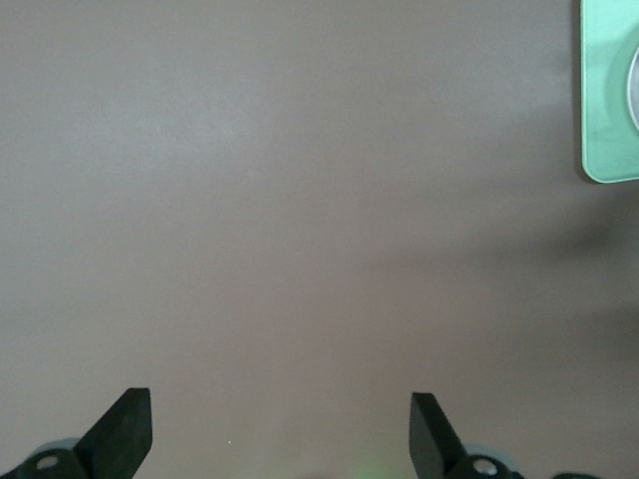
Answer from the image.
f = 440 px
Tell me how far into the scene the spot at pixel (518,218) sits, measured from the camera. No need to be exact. Around 63 centimeters.
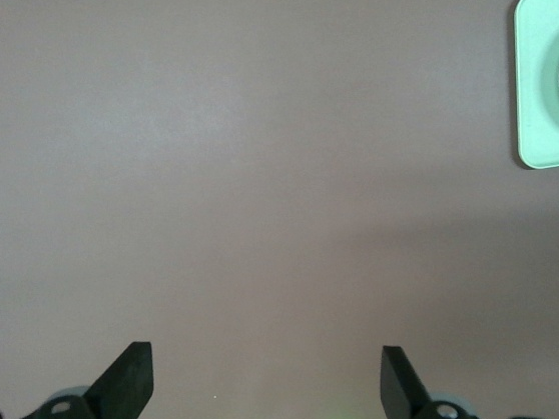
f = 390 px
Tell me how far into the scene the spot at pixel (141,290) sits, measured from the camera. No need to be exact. Around 68 centimeters.
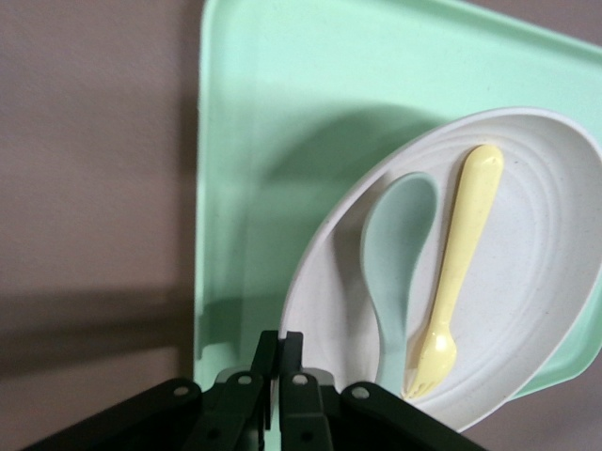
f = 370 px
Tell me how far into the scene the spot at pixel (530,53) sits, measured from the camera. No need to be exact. Around 20 centimeters.
